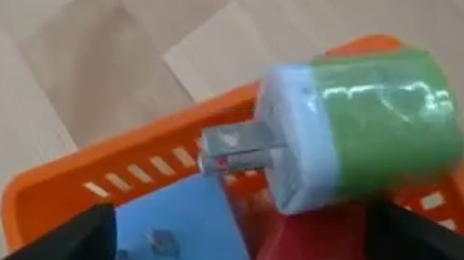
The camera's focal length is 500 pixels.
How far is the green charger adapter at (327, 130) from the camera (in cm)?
10.1
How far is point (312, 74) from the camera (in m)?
0.099
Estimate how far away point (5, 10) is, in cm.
22.0
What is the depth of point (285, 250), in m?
0.104
